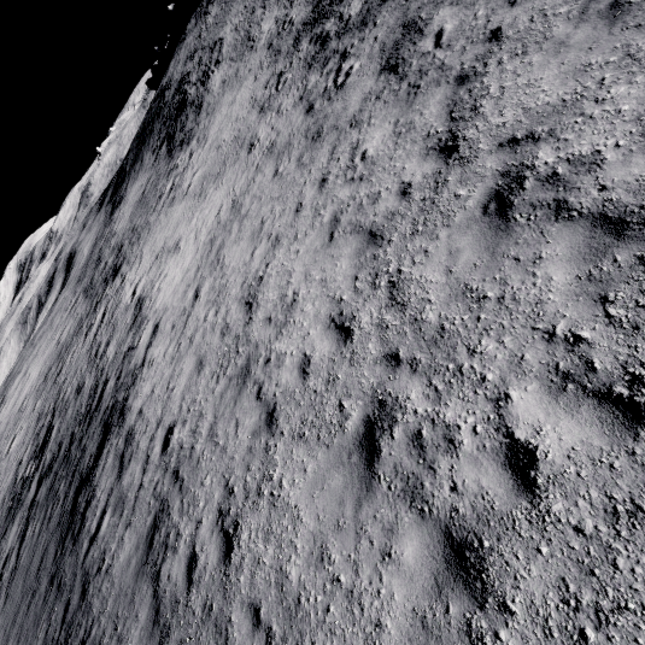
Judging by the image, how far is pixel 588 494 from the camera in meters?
3.50

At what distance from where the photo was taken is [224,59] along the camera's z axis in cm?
3683

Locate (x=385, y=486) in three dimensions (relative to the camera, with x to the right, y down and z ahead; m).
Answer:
(0.79, 2.10, 4.85)

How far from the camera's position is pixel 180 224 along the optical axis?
21.7m

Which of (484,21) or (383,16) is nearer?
(484,21)

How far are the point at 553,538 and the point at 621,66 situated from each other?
21.3ft

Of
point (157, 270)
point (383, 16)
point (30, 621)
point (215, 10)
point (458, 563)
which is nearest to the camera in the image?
point (458, 563)

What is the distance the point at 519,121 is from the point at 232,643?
30.4 feet

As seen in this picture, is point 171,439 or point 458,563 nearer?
point 458,563

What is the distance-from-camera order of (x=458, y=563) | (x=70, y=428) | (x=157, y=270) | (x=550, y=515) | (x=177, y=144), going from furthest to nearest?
(x=177, y=144) > (x=157, y=270) > (x=70, y=428) > (x=458, y=563) > (x=550, y=515)

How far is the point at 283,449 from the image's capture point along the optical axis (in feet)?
21.3

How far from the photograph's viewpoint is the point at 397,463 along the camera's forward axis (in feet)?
16.1

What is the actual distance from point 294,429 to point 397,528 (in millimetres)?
2563

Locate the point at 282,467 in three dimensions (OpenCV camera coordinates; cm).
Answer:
(-68, 242, 627)

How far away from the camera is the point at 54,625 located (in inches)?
364

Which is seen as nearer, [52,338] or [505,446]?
[505,446]

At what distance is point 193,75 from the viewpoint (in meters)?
44.6

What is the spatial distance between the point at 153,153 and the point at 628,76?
49.6 metres

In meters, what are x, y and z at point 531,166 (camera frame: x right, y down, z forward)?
(3.11, -2.31, 6.11)

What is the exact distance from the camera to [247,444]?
23.7ft

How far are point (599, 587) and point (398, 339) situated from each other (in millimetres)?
3639

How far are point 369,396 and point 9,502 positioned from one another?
22.9 meters

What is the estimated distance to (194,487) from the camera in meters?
7.66
